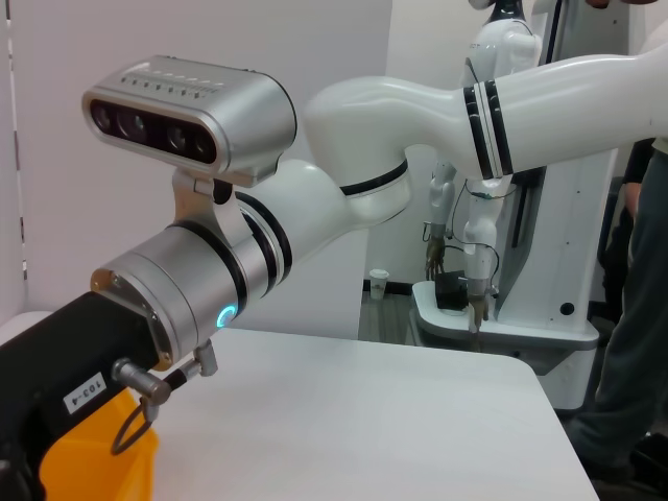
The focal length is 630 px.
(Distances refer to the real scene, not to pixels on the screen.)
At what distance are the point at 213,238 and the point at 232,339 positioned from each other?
0.41 meters

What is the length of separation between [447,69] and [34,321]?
1.99m

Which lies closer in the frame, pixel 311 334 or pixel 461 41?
pixel 311 334

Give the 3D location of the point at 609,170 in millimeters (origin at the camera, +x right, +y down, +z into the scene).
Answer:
(809, -238, 1842)

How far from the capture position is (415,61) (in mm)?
2390

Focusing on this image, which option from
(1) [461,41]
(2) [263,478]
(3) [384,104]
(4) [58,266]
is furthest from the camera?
(1) [461,41]

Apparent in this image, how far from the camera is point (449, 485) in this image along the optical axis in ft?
1.66

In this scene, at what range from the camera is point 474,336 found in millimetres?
1926

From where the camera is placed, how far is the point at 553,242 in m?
1.91

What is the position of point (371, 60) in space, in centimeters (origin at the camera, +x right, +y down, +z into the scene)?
(4.5, -19.9, 65.7)

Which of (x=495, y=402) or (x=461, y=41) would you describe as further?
(x=461, y=41)

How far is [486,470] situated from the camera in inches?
20.76

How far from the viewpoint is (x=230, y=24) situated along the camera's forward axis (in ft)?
2.15

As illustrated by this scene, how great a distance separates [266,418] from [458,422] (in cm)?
17.8

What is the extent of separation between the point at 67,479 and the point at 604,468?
148.3cm

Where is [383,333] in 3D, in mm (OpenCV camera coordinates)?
(217, 308, 2435)

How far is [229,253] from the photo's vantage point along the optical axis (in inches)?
12.54

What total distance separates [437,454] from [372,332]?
1906 mm

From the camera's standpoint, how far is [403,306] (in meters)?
2.70

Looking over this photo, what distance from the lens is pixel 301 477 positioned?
500 millimetres

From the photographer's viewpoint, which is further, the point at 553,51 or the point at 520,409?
the point at 553,51

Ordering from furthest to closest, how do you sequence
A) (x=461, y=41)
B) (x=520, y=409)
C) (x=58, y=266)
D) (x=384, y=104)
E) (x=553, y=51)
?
(x=461, y=41)
(x=553, y=51)
(x=58, y=266)
(x=520, y=409)
(x=384, y=104)

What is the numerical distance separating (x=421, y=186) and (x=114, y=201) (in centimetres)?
197.3
